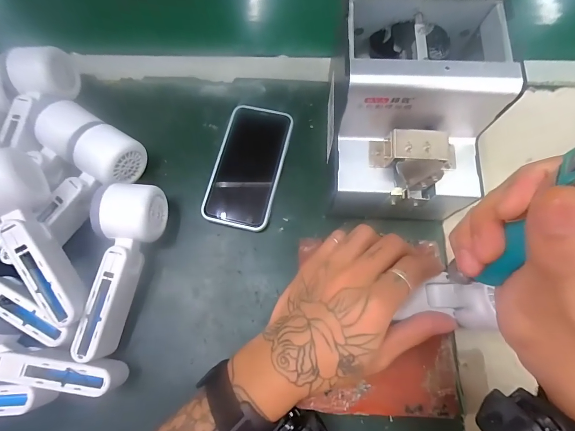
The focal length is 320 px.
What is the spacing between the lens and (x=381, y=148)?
10.89 inches

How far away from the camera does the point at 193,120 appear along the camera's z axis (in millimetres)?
383

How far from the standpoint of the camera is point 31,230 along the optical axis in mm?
279

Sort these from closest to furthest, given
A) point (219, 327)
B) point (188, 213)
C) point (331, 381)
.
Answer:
point (331, 381) < point (219, 327) < point (188, 213)

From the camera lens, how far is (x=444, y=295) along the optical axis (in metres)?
0.266

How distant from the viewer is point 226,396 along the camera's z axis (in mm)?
231

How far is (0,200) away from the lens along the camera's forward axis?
0.284 meters

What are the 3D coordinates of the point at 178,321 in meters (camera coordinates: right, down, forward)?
(-0.110, 0.106, 0.320)

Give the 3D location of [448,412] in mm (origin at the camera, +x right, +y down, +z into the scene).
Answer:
(129, 158, 253)

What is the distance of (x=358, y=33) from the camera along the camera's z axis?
28.1cm

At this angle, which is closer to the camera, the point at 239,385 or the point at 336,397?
the point at 239,385

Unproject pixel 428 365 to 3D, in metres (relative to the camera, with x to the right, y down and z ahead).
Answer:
(0.117, 0.125, 0.264)

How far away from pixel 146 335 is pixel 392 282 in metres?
0.244

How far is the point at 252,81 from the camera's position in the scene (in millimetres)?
397

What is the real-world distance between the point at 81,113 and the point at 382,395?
0.411 meters

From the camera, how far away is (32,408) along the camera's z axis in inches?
10.64

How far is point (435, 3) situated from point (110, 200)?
0.327 meters

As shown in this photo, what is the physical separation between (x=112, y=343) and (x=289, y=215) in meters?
0.213

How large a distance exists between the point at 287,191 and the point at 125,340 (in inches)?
8.85

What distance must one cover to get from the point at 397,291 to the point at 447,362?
0.097 meters

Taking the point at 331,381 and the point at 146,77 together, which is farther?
the point at 146,77

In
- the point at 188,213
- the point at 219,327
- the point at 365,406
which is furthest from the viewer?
the point at 188,213

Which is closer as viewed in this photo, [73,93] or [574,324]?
[574,324]
